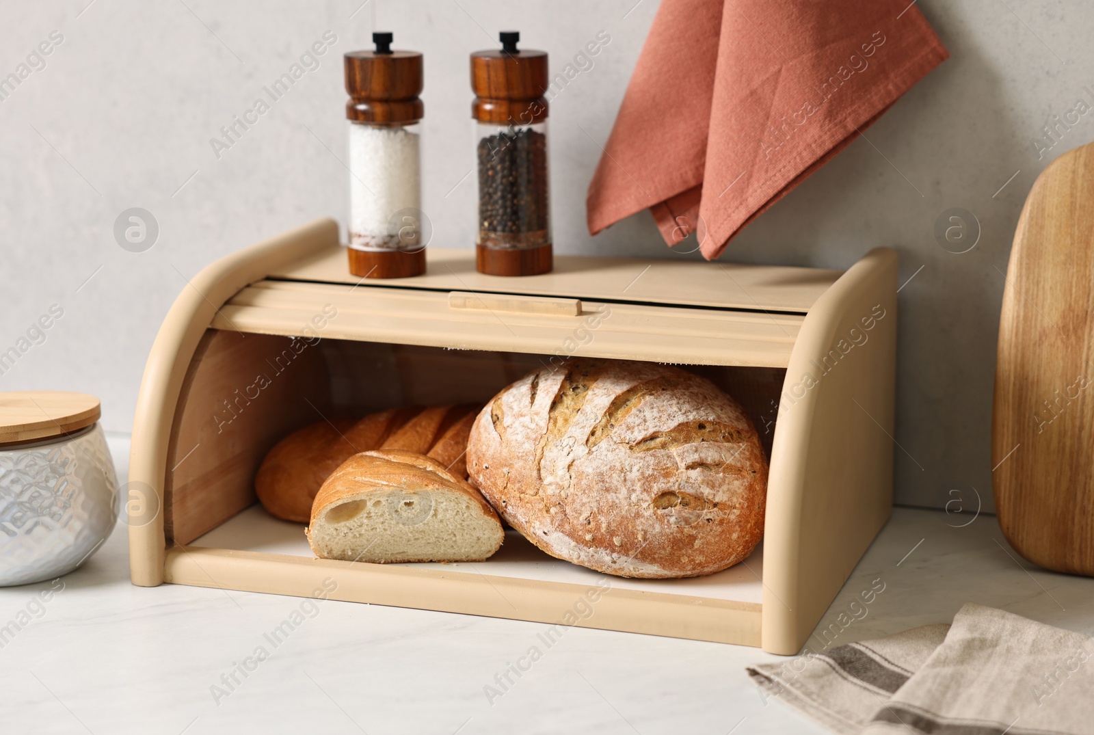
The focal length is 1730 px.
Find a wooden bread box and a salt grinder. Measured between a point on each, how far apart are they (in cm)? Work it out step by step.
Wooden bread box: pixel (479, 344), depth ≈ 94.8 cm
Salt grinder: pixel (384, 162), depth ≈ 101.7 cm
Offset across the image ≈ 12.3 cm
Depth offset = 101.7 - 94.8 = 6.9 cm
Straight-line distance = √(offset across the image² + depth offset²) = √(12.3² + 6.9²) = 14.1 cm
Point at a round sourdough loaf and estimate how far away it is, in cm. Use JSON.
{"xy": [623, 468], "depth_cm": 93.3}
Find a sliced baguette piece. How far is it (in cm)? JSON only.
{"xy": [402, 513], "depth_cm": 97.1}
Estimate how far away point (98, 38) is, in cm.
117.9
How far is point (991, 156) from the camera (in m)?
1.025
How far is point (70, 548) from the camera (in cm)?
97.9
